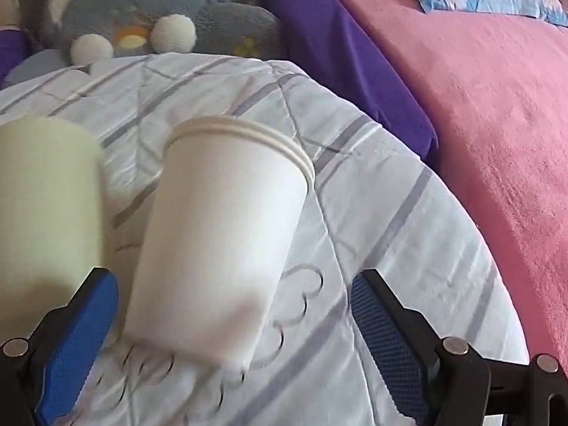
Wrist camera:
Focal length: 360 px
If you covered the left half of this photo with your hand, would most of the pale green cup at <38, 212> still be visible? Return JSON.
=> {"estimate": "no"}
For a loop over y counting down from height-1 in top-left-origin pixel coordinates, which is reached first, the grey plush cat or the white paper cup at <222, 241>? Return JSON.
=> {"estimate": "the white paper cup"}
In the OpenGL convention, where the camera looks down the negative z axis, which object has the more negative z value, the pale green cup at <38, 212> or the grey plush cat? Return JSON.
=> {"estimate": "the grey plush cat"}
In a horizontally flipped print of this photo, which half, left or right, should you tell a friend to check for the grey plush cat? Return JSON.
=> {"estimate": "right"}
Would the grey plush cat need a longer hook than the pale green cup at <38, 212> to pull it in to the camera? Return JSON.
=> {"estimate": "yes"}
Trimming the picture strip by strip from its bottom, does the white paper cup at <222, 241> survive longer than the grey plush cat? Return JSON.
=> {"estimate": "no"}
